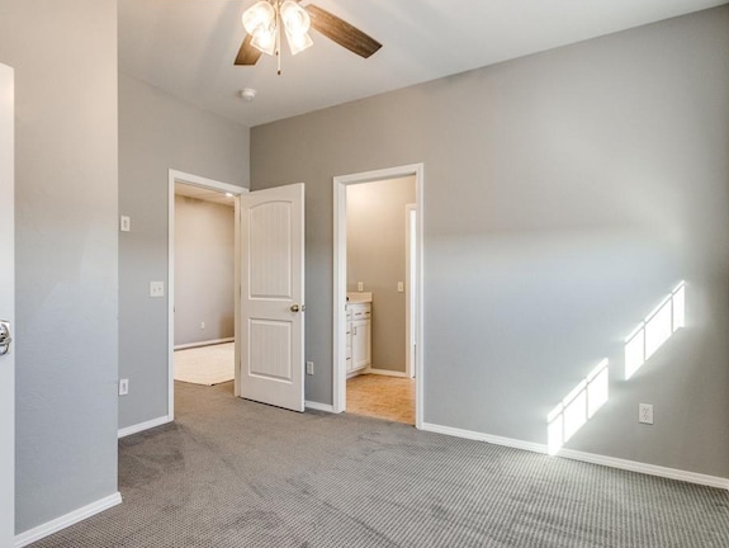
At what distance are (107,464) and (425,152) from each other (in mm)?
2885

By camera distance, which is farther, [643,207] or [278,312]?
[278,312]

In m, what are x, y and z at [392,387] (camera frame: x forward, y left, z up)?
(4.51, -0.30, -1.24)

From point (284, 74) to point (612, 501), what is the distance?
3.42m

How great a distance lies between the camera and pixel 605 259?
2.64 metres

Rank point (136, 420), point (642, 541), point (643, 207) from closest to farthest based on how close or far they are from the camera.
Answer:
1. point (642, 541)
2. point (643, 207)
3. point (136, 420)

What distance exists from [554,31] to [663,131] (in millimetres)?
894

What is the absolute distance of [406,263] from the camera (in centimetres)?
500

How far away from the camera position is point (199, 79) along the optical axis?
317 cm

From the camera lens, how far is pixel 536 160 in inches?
112

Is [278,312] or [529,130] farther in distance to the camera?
[278,312]

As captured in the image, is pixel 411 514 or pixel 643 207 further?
pixel 643 207

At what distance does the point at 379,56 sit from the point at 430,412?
262cm

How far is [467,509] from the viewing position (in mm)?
2086

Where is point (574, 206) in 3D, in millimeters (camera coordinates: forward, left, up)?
(2735, -1370, 440)

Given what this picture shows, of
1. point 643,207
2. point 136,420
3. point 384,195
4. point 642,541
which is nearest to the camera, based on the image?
point 642,541

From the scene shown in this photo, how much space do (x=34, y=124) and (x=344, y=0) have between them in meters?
1.66

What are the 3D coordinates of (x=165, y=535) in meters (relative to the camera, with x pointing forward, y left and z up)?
(1.82, 0.90, -1.18)

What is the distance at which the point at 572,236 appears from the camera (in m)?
2.74

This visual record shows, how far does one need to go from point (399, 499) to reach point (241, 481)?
2.98 ft

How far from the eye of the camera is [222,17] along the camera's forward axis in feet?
7.99

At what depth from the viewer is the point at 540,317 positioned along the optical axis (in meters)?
2.83

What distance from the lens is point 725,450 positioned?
2.32 metres
